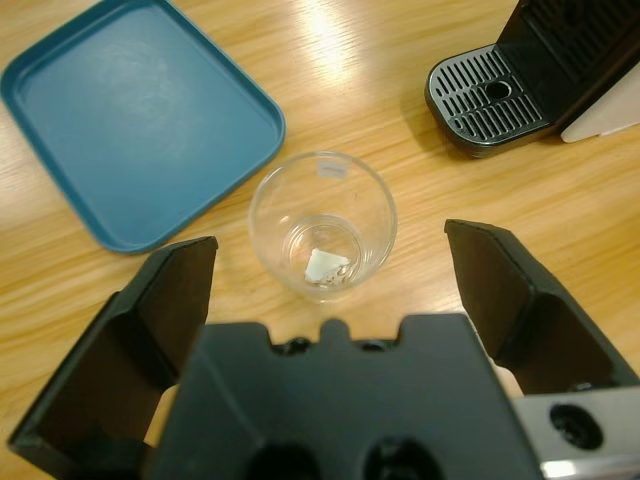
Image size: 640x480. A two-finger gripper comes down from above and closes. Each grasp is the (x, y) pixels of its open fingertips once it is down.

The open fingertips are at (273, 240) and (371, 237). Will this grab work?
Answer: No

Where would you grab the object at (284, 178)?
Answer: [[245, 240], [399, 237]]

